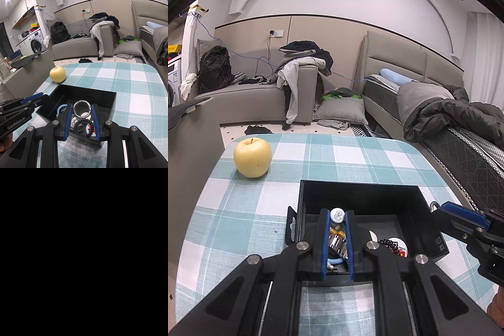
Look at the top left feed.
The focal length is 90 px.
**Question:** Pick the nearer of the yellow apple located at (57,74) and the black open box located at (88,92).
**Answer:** Of the black open box located at (88,92) and the yellow apple located at (57,74), the one nearer the lens is the black open box.

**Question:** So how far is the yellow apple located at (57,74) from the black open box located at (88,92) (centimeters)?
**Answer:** Measured point to point, the yellow apple located at (57,74) and the black open box located at (88,92) are 19.1 cm apart.

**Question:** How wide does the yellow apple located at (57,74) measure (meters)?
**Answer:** The yellow apple located at (57,74) measures 0.076 m across.

